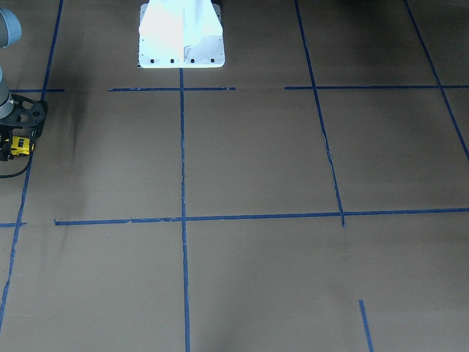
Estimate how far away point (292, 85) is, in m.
1.019
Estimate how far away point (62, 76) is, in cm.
99.2
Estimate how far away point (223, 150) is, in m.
0.917
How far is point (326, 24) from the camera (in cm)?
112.9
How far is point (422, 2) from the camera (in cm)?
120.0
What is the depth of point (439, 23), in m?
1.159
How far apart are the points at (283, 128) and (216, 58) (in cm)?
30.0
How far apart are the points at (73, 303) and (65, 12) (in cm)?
90.6
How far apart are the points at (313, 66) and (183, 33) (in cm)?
41.6
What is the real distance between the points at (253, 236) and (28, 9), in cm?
101.9
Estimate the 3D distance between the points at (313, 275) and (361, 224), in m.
0.187
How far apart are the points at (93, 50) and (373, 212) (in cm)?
92.8
